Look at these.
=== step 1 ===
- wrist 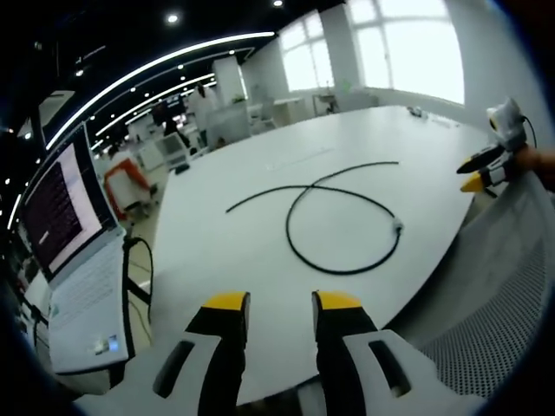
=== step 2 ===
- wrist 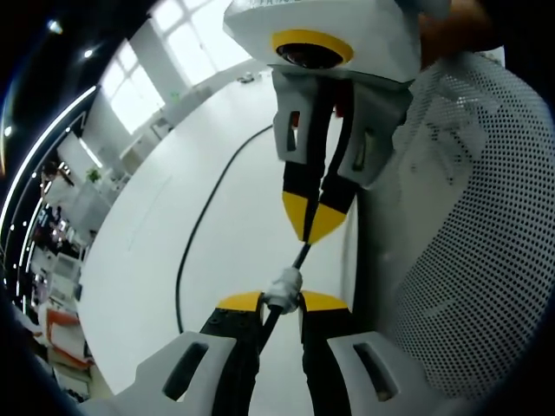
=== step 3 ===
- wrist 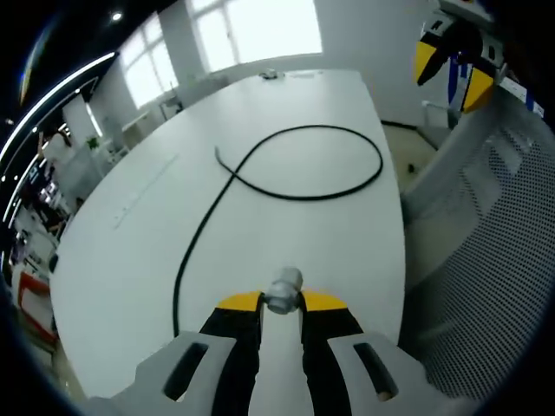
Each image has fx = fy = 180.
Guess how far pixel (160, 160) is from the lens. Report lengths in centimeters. Pixel (160, 160) sits about 49.5 cm away.
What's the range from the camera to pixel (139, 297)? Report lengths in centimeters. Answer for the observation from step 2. Roughly 27.4 cm.
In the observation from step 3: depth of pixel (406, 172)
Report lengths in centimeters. 125.3 cm or so.
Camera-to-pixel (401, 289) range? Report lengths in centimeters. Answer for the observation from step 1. About 23.2 cm from the camera.
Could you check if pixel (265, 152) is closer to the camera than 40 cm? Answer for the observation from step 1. No
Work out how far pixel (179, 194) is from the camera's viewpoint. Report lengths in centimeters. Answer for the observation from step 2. It's 44.4 cm away.
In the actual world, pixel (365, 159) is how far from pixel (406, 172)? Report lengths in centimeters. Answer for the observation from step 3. That's roughly 130.7 cm.
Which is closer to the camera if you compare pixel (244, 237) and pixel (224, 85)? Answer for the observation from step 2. Pixel (244, 237), by the look of it.
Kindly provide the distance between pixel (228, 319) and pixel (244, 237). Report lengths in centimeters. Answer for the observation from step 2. Around 21.2 cm, point to point.
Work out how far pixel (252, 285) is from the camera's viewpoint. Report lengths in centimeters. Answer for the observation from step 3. 19.7 cm.
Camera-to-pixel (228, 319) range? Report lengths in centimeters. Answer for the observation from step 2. It's roughly 7.4 cm from the lens.
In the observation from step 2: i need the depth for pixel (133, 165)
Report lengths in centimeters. Depth: 233.1 cm.
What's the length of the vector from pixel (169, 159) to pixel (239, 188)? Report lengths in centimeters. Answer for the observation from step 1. 251.7 cm
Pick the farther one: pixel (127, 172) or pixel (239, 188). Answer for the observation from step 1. Pixel (127, 172) is the more distant one.
